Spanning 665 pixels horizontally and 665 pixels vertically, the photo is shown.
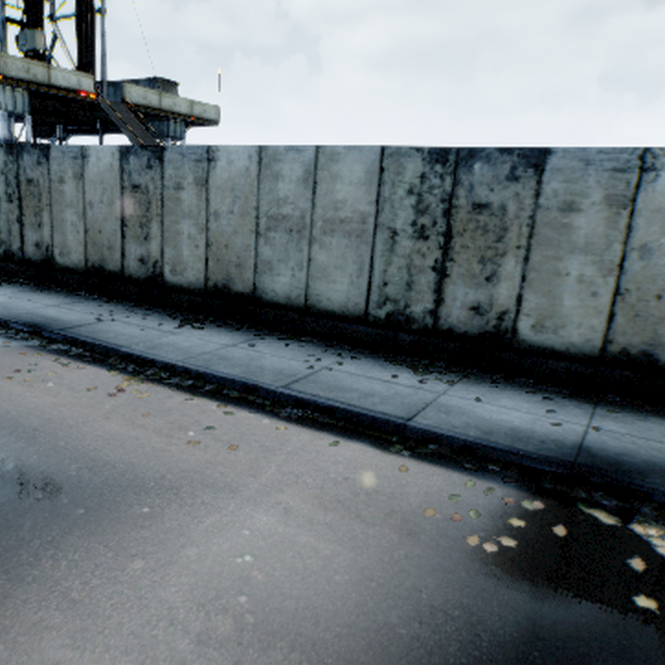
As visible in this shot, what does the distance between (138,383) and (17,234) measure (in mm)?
8910

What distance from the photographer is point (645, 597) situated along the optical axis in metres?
4.67

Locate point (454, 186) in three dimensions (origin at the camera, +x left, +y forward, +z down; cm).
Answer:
(-184, 955, -224)

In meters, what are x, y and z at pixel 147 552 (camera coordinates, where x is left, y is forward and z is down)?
(1.47, 4.45, 1.75)

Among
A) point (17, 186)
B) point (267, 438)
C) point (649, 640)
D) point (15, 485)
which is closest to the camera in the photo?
point (649, 640)

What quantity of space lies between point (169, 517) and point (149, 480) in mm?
728

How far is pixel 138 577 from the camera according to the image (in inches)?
163

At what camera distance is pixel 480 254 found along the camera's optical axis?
953 centimetres

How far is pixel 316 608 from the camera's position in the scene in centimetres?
406

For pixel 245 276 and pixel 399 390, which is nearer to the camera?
pixel 399 390

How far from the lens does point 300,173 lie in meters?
10.7

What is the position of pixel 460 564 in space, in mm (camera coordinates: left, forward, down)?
(-1006, 4802, 1884)

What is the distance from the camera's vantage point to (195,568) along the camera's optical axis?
14.2 ft

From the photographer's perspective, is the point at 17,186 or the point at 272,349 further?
the point at 17,186

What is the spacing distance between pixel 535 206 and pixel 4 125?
68.7 ft

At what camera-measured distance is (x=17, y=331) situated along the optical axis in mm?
10474

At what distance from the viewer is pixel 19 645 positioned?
11.0 feet

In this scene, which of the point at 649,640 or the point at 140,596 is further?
the point at 649,640

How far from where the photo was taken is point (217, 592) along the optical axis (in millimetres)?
4091

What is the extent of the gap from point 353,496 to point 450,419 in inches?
89.2

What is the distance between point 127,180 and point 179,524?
973cm

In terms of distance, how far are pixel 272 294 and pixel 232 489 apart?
20.4 ft

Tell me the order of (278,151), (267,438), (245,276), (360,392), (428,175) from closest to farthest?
(267,438), (360,392), (428,175), (278,151), (245,276)
